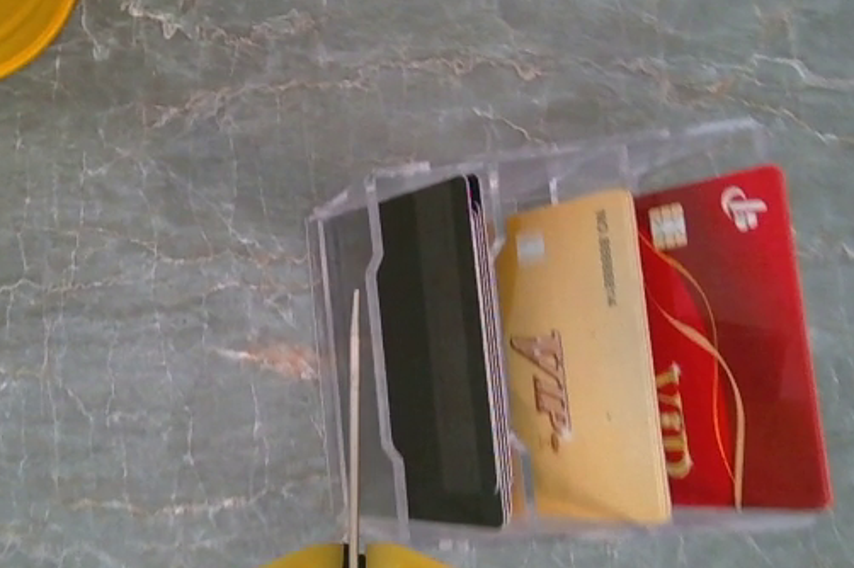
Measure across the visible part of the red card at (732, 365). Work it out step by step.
True size ≈ 8.4 cm
Endpoints: (707, 179), (752, 507)
Size in pixels = √((752 − 707)² + (507 − 179)²) = 331 px
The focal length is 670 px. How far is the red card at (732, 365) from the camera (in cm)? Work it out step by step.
Depth = focal length × true size / size in pixels = 670 × 8.4 / 331 = 17.0 cm
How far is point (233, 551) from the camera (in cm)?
21.8
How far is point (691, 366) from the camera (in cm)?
17.5
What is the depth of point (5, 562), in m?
0.22
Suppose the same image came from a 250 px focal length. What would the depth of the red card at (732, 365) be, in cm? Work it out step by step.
Depth = focal length × true size / size in pixels = 250 × 8.4 / 331 = 6.3 cm
